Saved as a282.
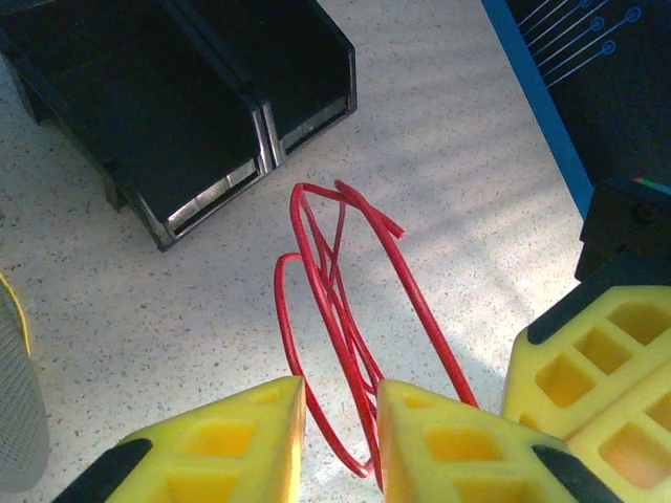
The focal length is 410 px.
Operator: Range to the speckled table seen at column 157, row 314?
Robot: 32.5 cm.
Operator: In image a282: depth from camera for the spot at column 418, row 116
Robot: 49.9 cm.
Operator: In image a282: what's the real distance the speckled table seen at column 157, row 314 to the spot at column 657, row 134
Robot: 65.1 cm.
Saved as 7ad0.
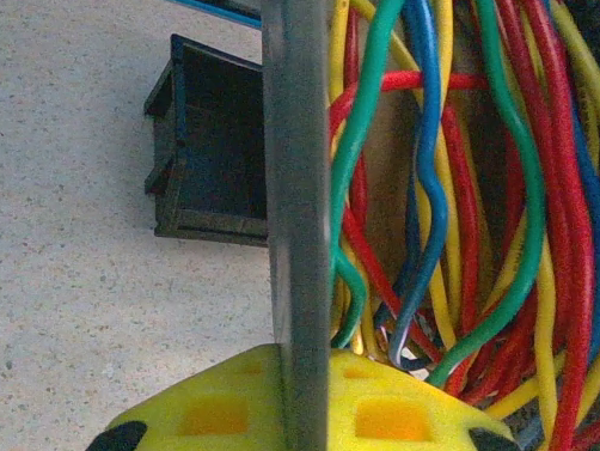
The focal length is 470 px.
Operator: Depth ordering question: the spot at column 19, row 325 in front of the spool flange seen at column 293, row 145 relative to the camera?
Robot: No.
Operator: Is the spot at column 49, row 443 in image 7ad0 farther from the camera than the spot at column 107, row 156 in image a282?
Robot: Yes.
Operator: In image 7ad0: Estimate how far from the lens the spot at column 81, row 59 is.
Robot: 44.1 cm.
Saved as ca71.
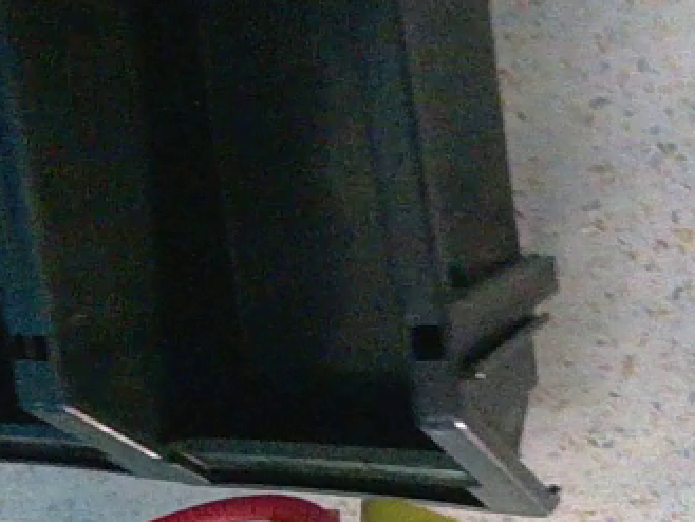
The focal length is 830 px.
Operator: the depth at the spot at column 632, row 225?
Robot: 21.3 cm.
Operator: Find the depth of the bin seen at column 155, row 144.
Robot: 24.7 cm.
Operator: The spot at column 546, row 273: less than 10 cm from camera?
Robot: No.
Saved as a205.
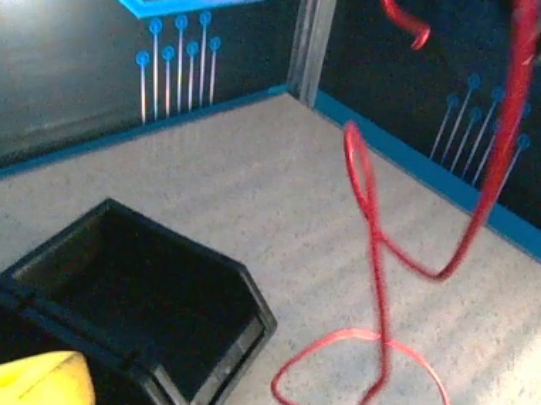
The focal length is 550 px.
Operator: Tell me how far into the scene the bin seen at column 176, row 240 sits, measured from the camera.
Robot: 47.2 cm.
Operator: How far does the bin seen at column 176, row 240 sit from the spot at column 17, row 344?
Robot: 13.7 cm.
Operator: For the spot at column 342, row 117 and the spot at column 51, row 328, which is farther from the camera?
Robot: The spot at column 342, row 117.
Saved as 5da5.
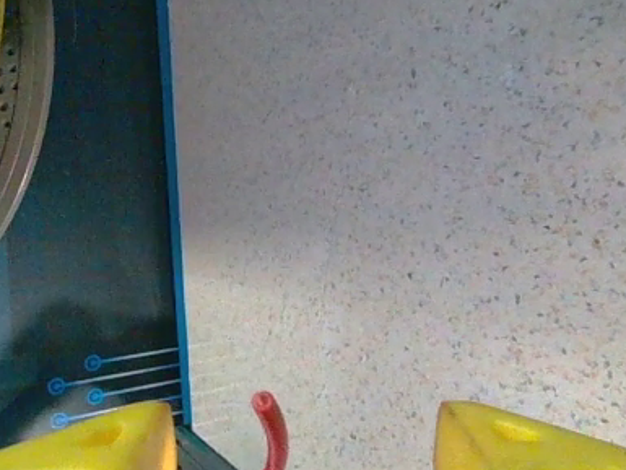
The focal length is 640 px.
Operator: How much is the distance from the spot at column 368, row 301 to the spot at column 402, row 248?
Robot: 4.8 cm.
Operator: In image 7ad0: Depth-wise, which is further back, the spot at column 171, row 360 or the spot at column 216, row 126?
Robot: The spot at column 216, row 126.
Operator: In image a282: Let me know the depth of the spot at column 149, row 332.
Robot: 32.0 cm.
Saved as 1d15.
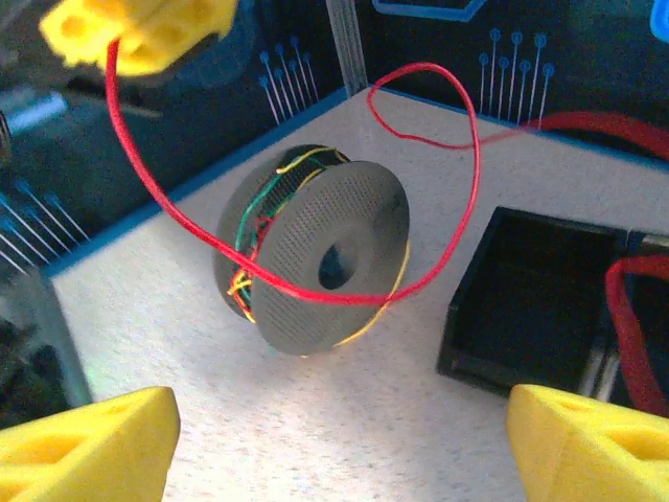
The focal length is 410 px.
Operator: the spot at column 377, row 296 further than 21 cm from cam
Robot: Yes.
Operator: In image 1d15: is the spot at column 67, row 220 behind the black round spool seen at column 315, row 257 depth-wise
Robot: Yes.
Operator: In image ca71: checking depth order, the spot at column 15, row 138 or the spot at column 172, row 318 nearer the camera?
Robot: The spot at column 15, row 138.
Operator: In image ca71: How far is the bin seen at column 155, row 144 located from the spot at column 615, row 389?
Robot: 14.9 cm.
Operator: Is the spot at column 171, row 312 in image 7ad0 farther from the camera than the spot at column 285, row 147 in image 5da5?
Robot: No.
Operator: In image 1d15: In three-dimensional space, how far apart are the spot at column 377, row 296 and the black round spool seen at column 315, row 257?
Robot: 11.8 cm.
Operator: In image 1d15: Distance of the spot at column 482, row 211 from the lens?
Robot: 54.3 cm.
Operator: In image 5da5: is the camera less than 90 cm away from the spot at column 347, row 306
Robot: Yes.
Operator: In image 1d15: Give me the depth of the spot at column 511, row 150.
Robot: 62.0 cm.
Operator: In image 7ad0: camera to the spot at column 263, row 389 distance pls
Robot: 7.4 cm.
